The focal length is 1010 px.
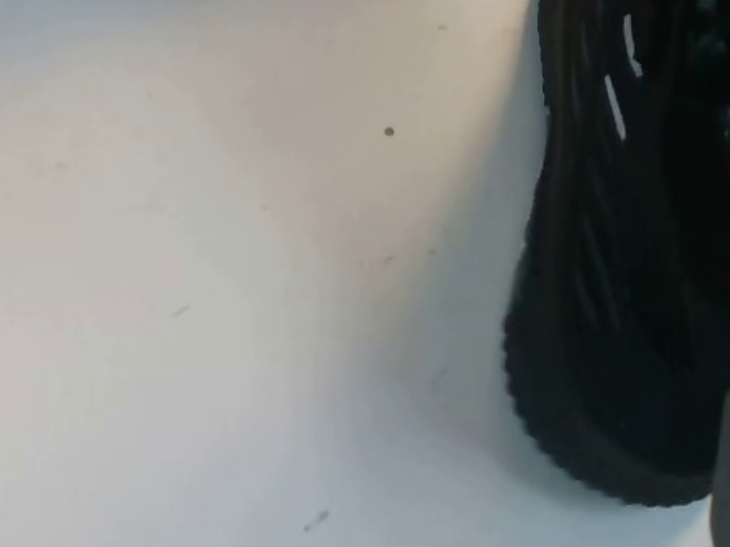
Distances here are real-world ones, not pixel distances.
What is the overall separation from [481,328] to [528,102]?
8.4 centimetres

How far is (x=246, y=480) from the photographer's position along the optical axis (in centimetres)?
30.5

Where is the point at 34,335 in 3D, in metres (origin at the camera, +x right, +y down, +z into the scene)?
(-0.097, 0.018, 0.308)

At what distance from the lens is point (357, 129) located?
341 millimetres

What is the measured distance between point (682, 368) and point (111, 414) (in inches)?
6.65

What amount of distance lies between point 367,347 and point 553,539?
0.270 feet

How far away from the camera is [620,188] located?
1.002ft

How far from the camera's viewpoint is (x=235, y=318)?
12.50 inches

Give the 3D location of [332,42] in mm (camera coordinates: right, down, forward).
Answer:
(-11, -79, 349)

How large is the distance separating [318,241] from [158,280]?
0.051 meters

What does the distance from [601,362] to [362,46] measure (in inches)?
5.36

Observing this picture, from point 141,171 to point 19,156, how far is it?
37 millimetres

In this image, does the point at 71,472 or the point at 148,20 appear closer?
the point at 71,472

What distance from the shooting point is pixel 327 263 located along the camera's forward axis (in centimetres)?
32.7

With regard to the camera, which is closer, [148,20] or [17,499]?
[17,499]

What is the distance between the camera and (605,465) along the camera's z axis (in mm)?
308

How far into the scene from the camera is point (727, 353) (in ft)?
0.975

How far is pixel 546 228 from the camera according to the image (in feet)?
1.047

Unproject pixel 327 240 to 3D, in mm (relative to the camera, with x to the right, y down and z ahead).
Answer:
(-12, -11, 329)

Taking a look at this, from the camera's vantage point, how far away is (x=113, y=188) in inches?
12.75
